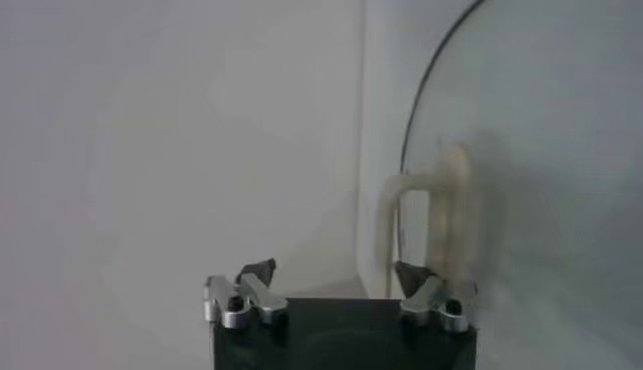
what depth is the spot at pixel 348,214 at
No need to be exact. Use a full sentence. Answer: From the viewpoint of this photo, the spot at pixel 348,214 is 553 millimeters away.
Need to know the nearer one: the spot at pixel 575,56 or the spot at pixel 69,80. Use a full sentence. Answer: Weighing the spot at pixel 575,56 against the spot at pixel 69,80 for camera distance, the nearer is the spot at pixel 575,56.
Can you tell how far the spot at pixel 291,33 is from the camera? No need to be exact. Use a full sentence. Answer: Along the camera's viewing axis, the spot at pixel 291,33 is 462 millimeters out.
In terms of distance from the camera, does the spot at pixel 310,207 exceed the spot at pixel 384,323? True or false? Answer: true
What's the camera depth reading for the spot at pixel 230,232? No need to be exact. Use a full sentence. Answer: Measured from the camera, the spot at pixel 230,232 is 539 millimeters away.
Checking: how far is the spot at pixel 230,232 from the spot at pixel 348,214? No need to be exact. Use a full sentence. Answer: The direct distance between the spot at pixel 230,232 and the spot at pixel 348,214 works out to 195 millimeters.
